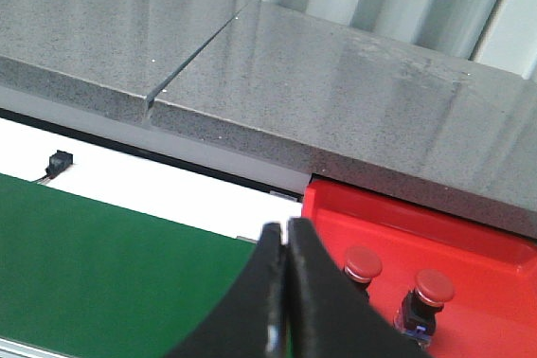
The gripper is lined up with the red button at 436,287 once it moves 13.5 cm to the right and 21.5 cm down.
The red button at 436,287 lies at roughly 42.9 cm from the camera.
